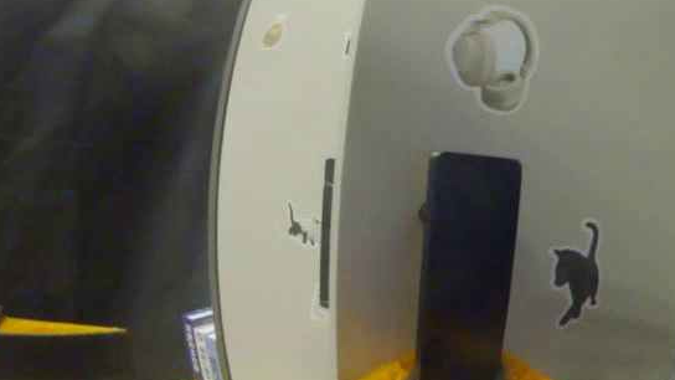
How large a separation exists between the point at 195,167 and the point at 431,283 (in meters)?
0.995

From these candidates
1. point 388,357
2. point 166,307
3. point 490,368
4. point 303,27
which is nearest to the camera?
point 490,368

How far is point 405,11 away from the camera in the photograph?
5.90 inches

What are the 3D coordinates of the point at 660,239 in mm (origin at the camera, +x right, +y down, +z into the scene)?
(167, 31, 157)

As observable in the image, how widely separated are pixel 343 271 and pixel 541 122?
0.347 ft

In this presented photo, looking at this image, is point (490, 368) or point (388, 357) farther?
point (388, 357)

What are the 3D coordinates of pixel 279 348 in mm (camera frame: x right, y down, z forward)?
(-78, 207, 435)

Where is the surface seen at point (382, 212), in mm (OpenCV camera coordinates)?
(16, 10, 145)

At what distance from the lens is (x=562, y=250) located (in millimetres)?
148

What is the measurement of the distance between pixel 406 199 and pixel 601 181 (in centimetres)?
9.3

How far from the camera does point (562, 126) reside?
0.484ft

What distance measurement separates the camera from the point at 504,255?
0.346 ft

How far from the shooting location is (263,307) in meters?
0.442

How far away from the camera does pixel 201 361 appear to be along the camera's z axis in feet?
2.322

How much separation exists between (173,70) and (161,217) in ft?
1.380

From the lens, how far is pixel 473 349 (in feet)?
0.353

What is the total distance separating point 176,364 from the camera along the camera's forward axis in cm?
97.8

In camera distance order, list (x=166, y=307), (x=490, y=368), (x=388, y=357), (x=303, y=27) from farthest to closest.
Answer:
(x=166, y=307) > (x=303, y=27) > (x=388, y=357) > (x=490, y=368)

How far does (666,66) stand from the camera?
156mm

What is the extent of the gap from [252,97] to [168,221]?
0.665 m

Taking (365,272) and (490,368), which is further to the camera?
(365,272)

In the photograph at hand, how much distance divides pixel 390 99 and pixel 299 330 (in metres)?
0.344

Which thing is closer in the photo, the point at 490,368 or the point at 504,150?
the point at 490,368
